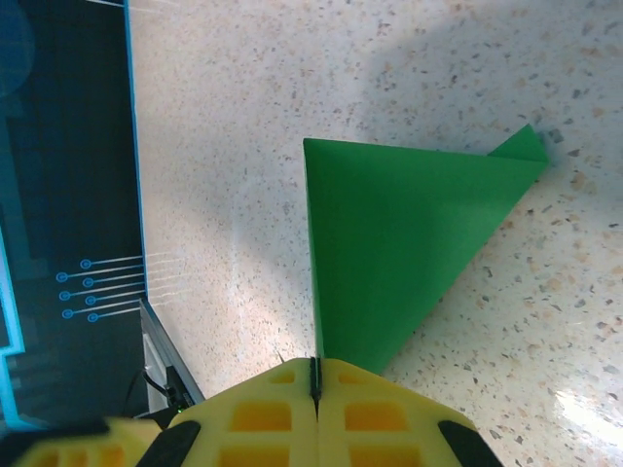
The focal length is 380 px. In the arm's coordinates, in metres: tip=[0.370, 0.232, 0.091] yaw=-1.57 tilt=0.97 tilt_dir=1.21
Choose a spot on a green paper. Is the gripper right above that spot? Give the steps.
Green paper: pixel (401, 216)
Going straight down, the gripper lands at: (499, 307)
Gap right in the picture ≈ -0.021 m
Gap up in the picture ≈ 0.035 m
Picture right, in the arm's axes = (cos(yaw), sin(yaw)) = (cos(-1.57), sin(-1.57)) = (0.001, -1.000)
Picture up, in the arm's axes = (-sin(yaw), cos(yaw)) = (1.000, 0.001)
Move = gap right * picture right + gap up * picture up = -0.021 * (0.001, -1.000) + 0.035 * (1.000, 0.001) = (0.035, 0.021) m
Goal = tip + move = (0.370, 0.232) + (0.035, 0.021) = (0.405, 0.253) m
Distance to move = sqrt(0.035^2 + 0.021^2) = 0.041 m
Lined up (within 0.02 m)? 0.041 >= 0.02, so no
